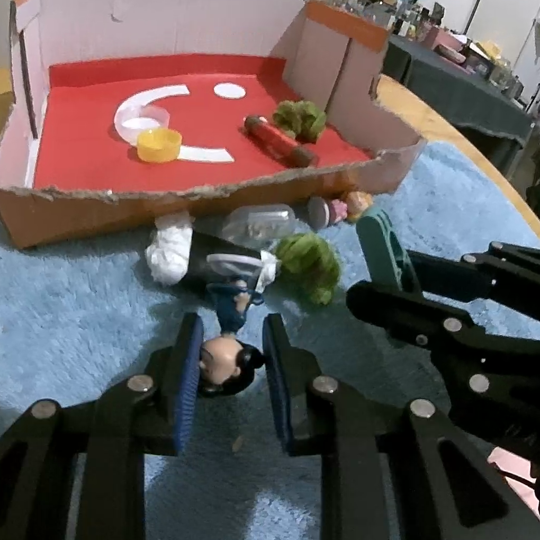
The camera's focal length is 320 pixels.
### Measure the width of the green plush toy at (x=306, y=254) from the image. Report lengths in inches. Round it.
Best guess: 1 in.

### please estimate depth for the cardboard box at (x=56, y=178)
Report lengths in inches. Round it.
It's about 7 in away.

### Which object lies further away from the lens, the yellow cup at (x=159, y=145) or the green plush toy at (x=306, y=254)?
The yellow cup.

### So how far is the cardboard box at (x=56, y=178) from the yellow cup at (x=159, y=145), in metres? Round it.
Approximately 0.07 m.

